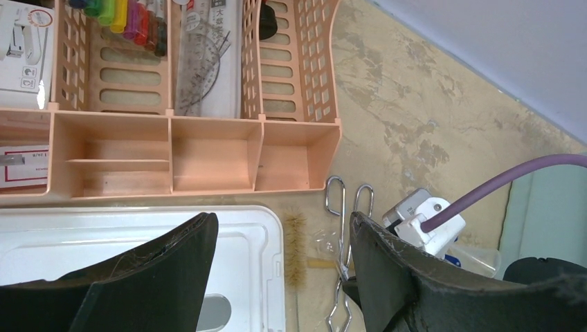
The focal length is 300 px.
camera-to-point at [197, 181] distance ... 30.4 centimetres
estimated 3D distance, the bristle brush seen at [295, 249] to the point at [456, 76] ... 41.2 centimetres
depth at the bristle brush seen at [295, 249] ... 35.6 centimetres
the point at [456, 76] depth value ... 51.5 centimetres
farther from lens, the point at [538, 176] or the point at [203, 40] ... the point at [538, 176]
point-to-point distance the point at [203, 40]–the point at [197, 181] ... 15.9 centimetres
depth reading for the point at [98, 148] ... 29.0 centimetres
